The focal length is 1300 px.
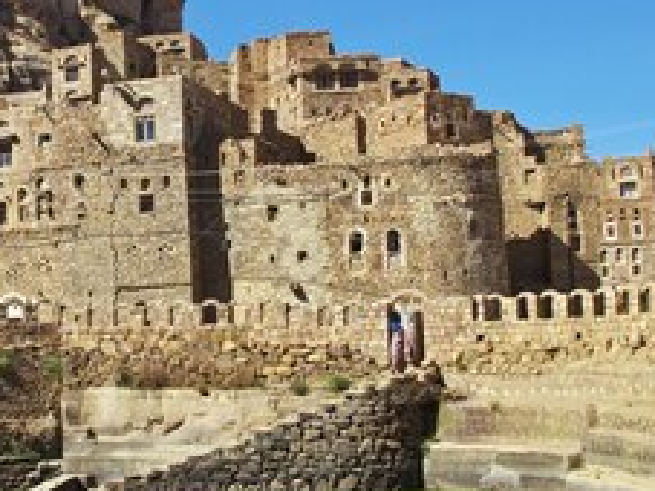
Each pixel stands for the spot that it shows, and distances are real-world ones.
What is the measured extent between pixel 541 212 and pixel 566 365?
1981 cm

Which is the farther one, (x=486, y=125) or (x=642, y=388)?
(x=486, y=125)

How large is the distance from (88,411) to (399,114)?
18.5m

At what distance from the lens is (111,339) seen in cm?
3233

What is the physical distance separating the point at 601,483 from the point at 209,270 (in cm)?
1957

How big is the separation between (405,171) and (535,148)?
551 inches

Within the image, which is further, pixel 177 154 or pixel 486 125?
pixel 486 125

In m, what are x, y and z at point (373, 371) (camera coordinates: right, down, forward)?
(1.05, 2.98, 31.69)

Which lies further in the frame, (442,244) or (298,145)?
(298,145)

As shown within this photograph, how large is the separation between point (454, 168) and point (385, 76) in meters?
14.2

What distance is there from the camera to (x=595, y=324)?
3031 centimetres

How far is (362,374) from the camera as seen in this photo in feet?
103

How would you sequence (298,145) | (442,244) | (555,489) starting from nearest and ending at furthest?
(555,489)
(442,244)
(298,145)

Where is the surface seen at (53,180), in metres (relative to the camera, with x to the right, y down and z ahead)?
(-8.96, -2.13, 41.91)

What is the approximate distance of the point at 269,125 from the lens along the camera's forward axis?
161 ft

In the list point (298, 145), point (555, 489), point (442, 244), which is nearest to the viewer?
point (555, 489)

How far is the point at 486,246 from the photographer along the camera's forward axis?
4138cm

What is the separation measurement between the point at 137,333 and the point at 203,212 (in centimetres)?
1013

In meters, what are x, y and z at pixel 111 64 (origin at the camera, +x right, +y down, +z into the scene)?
(-10.30, -8.66, 61.30)

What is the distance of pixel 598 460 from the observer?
27.4 m

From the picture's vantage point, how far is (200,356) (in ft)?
105

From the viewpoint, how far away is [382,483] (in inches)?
1122

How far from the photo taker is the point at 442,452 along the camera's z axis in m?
28.9
